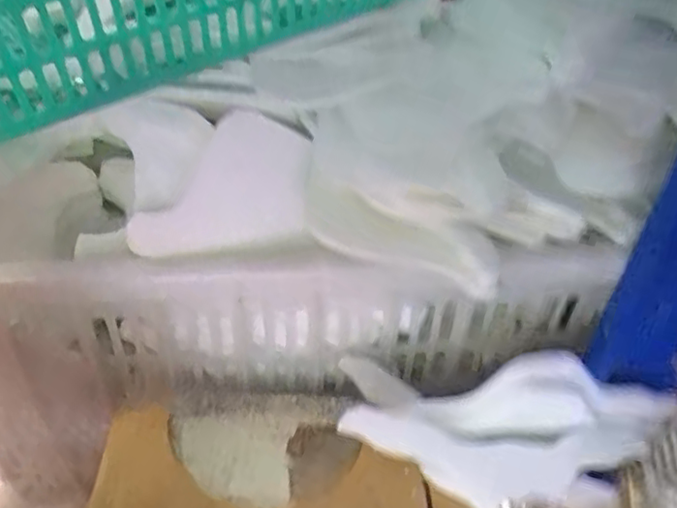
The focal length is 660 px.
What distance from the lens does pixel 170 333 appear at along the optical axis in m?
0.55

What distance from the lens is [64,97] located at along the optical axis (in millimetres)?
413

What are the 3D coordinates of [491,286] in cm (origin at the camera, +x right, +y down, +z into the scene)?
(10.2, 2.2, 44.2)

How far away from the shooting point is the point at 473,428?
1.650 feet

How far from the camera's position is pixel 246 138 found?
558mm

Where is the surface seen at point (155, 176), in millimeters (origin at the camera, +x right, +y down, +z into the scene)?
(-145, -61, 521)

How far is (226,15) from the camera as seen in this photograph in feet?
1.45

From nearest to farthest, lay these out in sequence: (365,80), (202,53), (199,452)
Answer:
1. (202,53)
2. (199,452)
3. (365,80)

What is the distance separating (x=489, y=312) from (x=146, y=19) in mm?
398

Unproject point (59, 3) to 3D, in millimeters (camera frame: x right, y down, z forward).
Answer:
(-158, -142, 373)

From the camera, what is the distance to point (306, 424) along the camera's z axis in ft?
1.78

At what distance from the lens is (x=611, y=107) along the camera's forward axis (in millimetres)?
527

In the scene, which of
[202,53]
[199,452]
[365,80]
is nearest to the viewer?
[202,53]

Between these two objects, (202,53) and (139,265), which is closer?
(202,53)

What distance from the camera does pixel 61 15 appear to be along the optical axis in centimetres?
37.8

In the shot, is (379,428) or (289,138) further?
(289,138)

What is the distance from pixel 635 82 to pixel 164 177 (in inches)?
13.97

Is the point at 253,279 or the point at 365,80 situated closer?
the point at 253,279

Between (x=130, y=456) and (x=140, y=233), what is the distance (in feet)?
0.71

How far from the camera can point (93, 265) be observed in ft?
1.65

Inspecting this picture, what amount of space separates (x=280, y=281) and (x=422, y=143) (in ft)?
0.61

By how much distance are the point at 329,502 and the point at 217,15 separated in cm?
35.0

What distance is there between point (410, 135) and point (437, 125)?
50 millimetres
